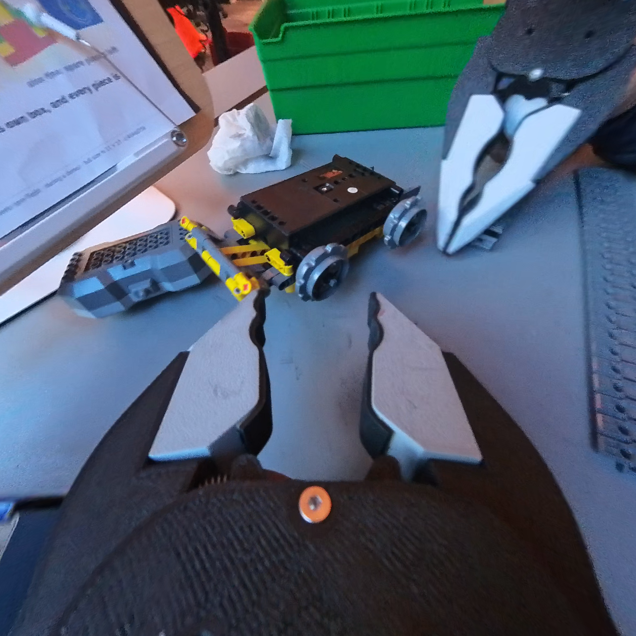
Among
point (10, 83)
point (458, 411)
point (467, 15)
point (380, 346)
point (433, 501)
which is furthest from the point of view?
point (467, 15)

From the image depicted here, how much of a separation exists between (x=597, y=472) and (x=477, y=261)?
151 millimetres

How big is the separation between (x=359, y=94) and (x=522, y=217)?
227 millimetres

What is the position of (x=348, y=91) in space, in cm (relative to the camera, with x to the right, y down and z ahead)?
(3.5, -25.9, 30.6)

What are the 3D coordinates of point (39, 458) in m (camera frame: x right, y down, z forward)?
(-0.172, 0.087, 0.164)

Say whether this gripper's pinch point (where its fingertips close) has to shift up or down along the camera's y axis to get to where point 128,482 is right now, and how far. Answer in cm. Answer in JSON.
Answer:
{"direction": "down", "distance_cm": 5.0}

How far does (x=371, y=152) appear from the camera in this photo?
0.317 m

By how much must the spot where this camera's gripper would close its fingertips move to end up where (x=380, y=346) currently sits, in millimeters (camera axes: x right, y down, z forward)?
(22, 25, -59)

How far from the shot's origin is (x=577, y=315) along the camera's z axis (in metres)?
0.186

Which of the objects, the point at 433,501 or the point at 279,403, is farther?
the point at 279,403

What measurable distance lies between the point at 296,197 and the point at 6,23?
0.192 m

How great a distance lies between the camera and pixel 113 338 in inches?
8.14

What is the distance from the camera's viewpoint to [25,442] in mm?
170

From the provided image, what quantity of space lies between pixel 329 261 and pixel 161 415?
10.7 cm

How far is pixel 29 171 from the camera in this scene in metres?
0.164

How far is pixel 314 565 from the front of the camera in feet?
0.140

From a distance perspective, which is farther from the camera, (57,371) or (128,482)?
(57,371)

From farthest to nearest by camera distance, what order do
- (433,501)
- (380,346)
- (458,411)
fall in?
(380,346), (458,411), (433,501)

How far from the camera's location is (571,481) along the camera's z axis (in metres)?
0.137

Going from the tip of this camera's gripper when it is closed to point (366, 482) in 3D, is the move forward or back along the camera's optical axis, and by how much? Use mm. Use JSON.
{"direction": "back", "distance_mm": 97}

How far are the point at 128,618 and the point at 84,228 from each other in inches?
9.06

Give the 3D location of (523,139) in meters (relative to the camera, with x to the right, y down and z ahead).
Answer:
(0.131, -0.114, 0.171)

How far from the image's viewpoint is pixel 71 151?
0.581 feet

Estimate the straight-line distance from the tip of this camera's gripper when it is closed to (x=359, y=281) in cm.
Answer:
7.5

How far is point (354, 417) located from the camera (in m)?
0.163

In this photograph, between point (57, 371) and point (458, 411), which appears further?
point (57, 371)

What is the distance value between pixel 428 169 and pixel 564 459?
28.0 centimetres
